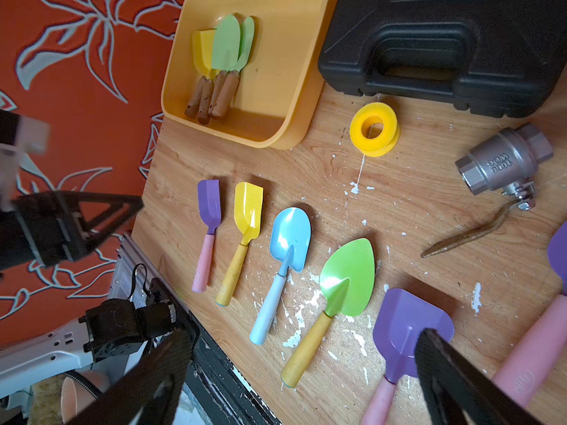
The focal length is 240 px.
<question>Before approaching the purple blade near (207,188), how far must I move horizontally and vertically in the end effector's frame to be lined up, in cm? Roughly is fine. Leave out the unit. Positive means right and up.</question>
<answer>-19, -9</answer>
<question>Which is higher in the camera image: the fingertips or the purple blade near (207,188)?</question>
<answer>The purple blade near (207,188)</answer>
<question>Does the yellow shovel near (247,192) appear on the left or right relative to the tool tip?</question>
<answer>left</answer>
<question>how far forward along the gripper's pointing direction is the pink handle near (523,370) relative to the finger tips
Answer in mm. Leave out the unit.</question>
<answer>62</answer>
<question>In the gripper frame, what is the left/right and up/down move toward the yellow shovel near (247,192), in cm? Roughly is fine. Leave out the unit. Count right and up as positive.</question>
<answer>-10, -7</answer>
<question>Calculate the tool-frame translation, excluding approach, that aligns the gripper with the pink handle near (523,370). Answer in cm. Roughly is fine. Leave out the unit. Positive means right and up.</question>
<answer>19, -12</answer>
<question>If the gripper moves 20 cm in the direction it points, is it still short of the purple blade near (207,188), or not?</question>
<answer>Yes</answer>
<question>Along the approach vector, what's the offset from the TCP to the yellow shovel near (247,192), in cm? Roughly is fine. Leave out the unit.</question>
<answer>31</answer>
